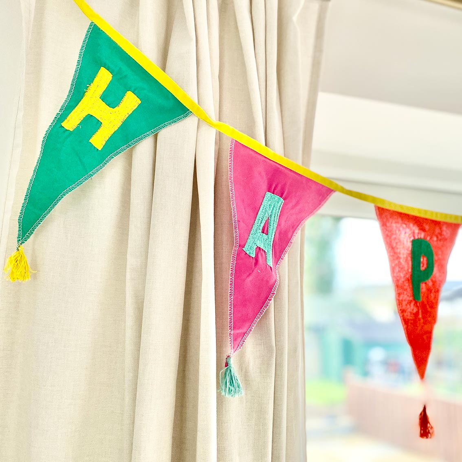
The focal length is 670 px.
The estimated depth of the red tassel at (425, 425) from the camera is 88.0 cm.
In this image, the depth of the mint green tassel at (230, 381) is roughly 71.8 cm.
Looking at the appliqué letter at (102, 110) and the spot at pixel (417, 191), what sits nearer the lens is the appliqué letter at (102, 110).
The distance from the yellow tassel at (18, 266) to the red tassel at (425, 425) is 55.9 cm.
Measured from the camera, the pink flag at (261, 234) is 76.7 cm away.
